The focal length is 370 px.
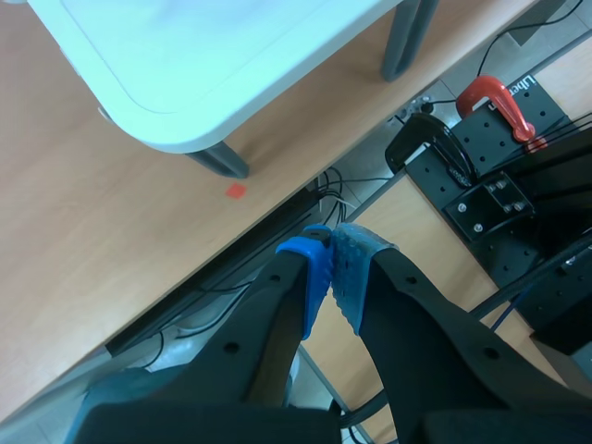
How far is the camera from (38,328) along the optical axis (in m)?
0.50

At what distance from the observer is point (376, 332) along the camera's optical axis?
0.335 feet

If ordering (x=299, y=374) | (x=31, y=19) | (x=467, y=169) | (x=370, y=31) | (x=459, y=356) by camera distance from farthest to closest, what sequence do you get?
(x=299, y=374)
(x=31, y=19)
(x=370, y=31)
(x=467, y=169)
(x=459, y=356)

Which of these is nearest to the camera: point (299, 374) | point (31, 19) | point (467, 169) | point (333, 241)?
point (333, 241)

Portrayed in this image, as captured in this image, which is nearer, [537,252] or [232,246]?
[537,252]

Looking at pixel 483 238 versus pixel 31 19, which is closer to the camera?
pixel 483 238

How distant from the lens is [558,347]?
1.298 feet

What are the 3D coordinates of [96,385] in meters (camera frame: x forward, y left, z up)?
(0.740, 0.416, -0.321)

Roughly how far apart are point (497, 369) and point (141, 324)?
2.326ft

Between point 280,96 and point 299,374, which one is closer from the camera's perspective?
point 280,96

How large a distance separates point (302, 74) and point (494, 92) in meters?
0.29

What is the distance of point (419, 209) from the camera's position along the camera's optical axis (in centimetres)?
45.5

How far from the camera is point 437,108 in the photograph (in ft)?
3.84

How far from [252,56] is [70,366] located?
0.48 metres

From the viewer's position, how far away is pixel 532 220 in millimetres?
425

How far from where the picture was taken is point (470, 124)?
447 millimetres

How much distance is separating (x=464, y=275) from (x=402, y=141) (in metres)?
0.21

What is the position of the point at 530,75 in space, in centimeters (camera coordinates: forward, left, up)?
(43.9, -28.3, 18.8)

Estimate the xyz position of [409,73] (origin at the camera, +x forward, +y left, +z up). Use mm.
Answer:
(474, -145, 204)

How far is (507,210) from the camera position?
1.371 ft

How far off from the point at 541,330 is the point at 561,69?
319mm

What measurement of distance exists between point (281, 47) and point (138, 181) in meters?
0.33

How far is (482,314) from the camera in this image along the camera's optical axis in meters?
0.41
